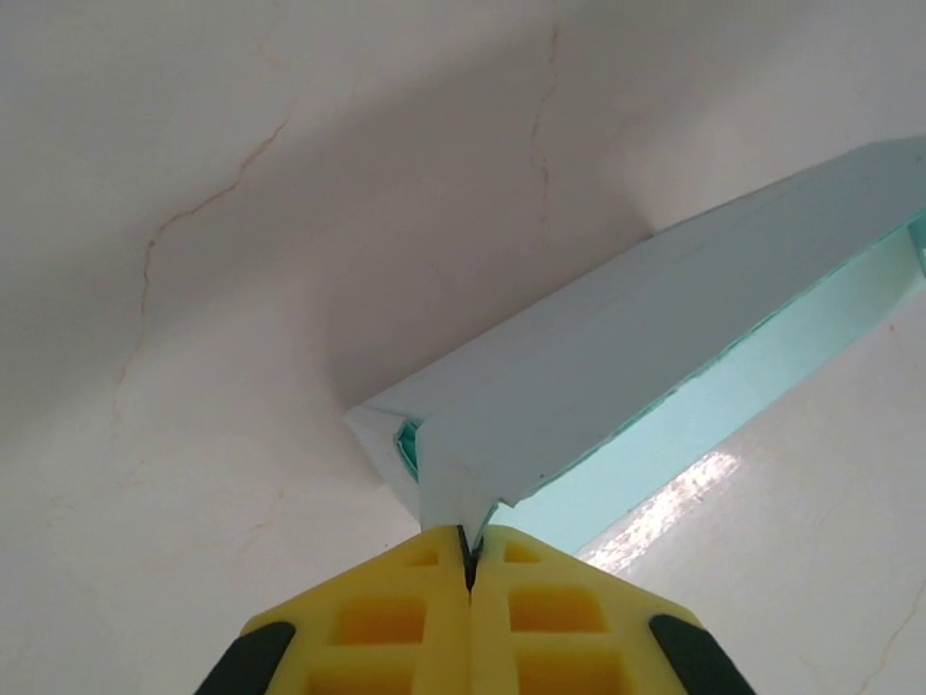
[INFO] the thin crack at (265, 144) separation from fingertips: 7 in.
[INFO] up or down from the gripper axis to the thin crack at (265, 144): Up.
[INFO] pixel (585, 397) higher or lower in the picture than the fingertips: Higher.
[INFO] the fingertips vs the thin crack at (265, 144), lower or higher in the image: Lower.
